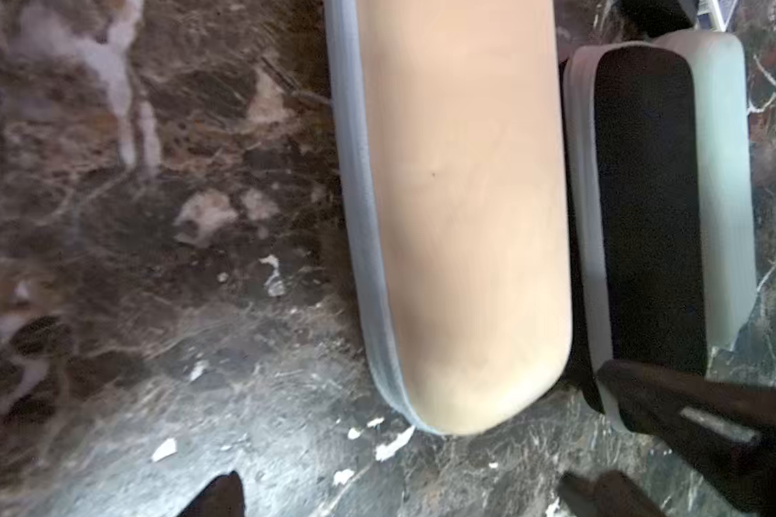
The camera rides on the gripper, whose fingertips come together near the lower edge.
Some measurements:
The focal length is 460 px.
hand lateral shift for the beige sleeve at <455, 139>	right 0.5in
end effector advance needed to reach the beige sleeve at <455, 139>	2.5in
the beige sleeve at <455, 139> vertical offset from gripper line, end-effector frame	up 2.0in
